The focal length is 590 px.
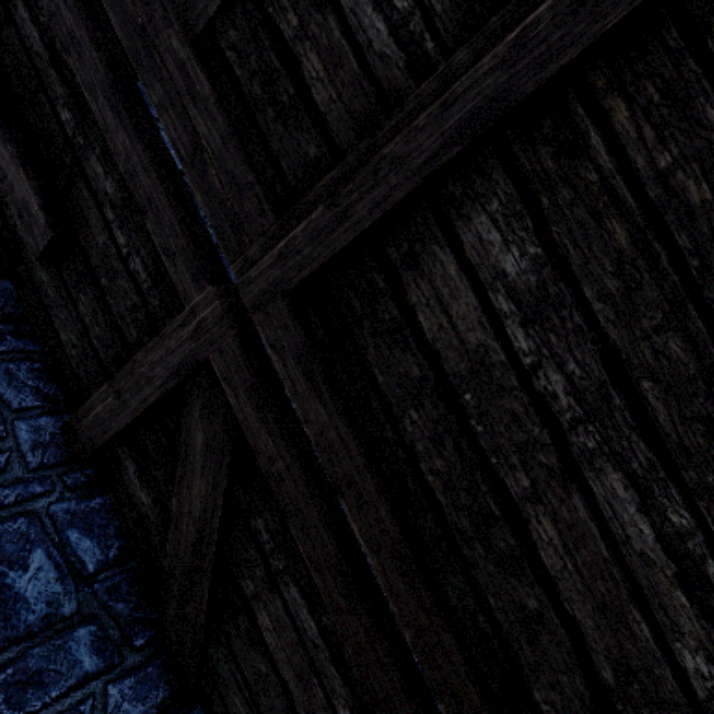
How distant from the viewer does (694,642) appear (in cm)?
160

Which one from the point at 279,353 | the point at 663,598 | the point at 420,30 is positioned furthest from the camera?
the point at 279,353

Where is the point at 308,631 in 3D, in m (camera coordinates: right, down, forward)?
(-0.20, 1.14, 2.30)

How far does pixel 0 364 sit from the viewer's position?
2867mm

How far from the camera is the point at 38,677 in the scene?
2.24 m

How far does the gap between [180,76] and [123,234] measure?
709 mm

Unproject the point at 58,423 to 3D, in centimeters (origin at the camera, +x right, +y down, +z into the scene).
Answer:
(-156, 36, 294)

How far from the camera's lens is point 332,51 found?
1988 millimetres

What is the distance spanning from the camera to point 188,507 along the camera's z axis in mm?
2502

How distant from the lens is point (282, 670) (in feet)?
7.85

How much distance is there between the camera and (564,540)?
176 centimetres

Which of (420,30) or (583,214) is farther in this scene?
(420,30)

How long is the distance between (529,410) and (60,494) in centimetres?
225

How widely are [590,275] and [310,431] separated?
3.28 feet

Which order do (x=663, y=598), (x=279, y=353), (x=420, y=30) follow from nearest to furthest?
1. (x=663, y=598)
2. (x=420, y=30)
3. (x=279, y=353)

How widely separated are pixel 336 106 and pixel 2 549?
2.25 m

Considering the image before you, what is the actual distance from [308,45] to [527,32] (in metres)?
0.71

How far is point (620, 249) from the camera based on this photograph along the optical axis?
165 centimetres

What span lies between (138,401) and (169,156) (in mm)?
1024

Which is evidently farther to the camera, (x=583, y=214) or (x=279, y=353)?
(x=279, y=353)

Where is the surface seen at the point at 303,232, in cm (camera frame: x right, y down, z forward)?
(-19, -39, 204)

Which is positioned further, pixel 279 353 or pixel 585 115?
pixel 279 353

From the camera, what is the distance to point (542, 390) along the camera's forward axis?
5.80ft
